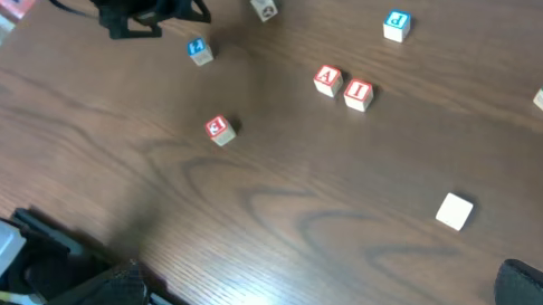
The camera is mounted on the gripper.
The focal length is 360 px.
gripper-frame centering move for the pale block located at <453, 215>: right 15.9 centimeters and down 16.4 centimeters
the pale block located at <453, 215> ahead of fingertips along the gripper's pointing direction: 28.3 centimeters
